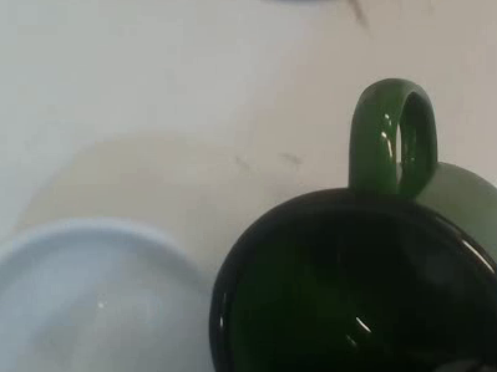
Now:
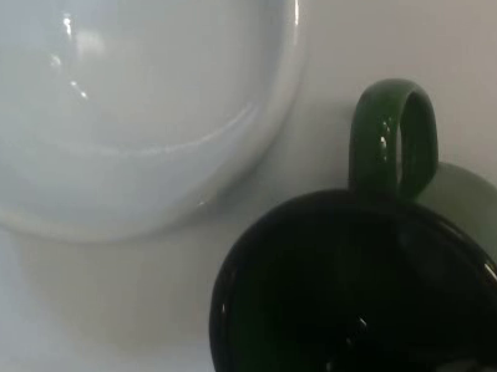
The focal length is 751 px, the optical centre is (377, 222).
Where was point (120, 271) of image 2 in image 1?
out of view
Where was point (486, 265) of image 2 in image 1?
moved
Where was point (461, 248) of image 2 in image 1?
moved
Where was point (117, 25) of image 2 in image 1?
out of view
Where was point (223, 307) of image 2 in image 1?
moved
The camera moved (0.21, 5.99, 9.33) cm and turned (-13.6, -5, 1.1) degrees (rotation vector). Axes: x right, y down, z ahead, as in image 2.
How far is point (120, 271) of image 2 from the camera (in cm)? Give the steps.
In image 1: out of view, so can't triangulate
Estimated depth ≈ 30.8 cm
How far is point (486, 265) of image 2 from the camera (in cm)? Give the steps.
In image 1: it moved, so can't triangulate
Estimated depth ≈ 17.6 cm
